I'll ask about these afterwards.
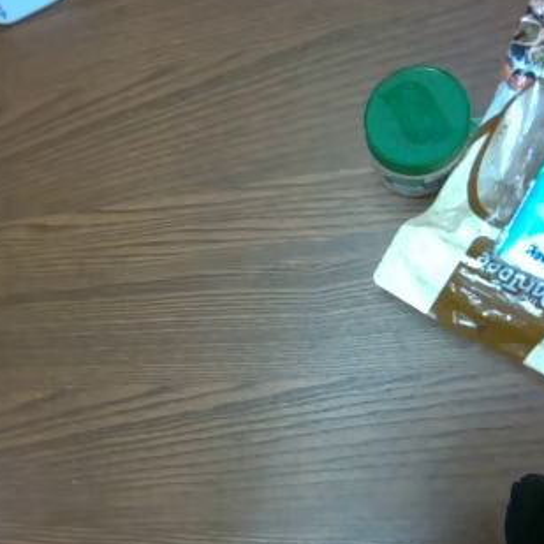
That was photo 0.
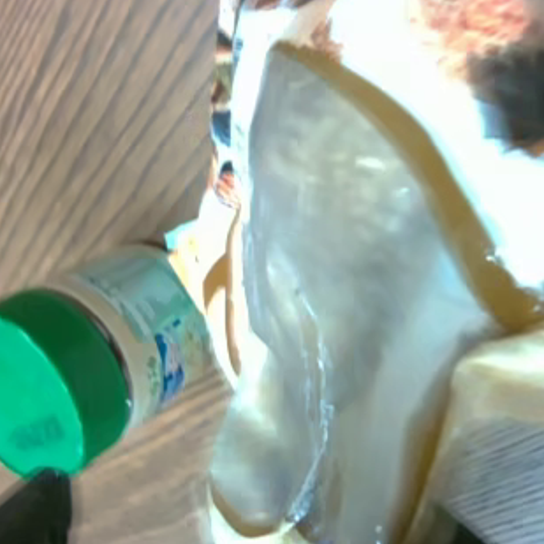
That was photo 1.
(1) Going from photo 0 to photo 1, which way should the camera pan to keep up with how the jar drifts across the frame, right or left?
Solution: Left.
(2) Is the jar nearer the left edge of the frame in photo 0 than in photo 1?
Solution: No.
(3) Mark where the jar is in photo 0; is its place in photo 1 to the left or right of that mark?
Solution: Left.
